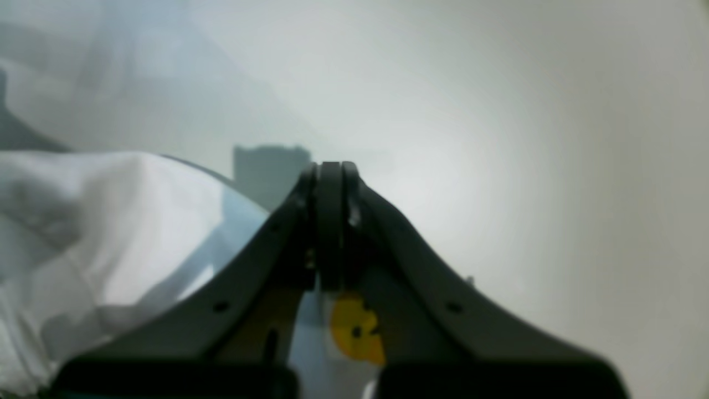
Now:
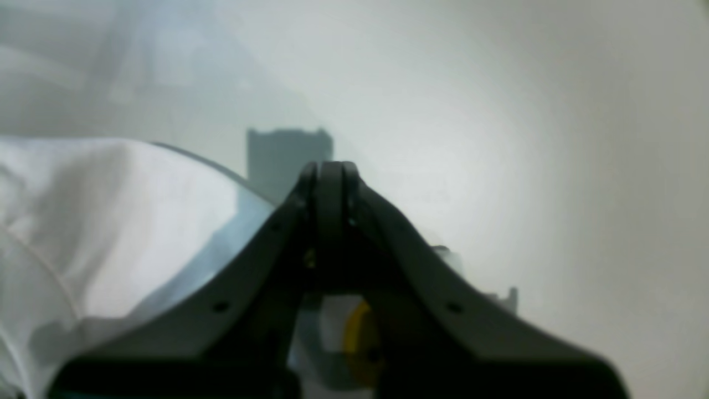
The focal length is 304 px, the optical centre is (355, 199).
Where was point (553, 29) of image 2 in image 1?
[500, 72]
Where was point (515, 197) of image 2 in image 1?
[474, 204]
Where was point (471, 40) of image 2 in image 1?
[437, 78]
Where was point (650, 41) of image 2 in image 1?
[575, 83]
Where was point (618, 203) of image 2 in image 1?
[555, 210]
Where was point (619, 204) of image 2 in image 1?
[555, 210]
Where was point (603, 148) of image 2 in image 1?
[542, 166]
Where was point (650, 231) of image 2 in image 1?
[580, 232]
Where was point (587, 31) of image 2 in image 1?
[527, 74]
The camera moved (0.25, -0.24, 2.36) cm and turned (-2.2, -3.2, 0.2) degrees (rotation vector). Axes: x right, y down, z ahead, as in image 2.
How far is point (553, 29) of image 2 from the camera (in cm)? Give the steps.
Same point in image 1: (500, 72)
Lens distortion: small
With the camera's turn undone = (500, 72) rotated by (2.2, 3.2, -0.2) degrees = (524, 54)
Shift in x = 524 - 553 = -29 px
Pixels from centre = 524 - 355 = 169 px
Depth = (focal length * move right - pixels from centre * move ahead) / shift = (304 * 0.25 - 169 * 2.36) / (-29) = (76 - 398.84) / (-29) = -322.84 / (-29) = 11.1 cm
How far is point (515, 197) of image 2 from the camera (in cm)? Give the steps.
Same point in image 1: (474, 204)
Lens distortion: small
With the camera's turn undone = (474, 204) rotated by (2.2, 3.2, -0.2) degrees = (494, 192)
Shift in x = 494 - 515 = -21 px
Pixels from centre = 494 - 355 = 139 px
Depth = (focal length * move right - pixels from centre * move ahead) / shift = (304 * 0.25 - 139 * 2.36) / (-21) = (76 - 328.04) / (-21) = -252.04 / (-21) = 12.0 cm
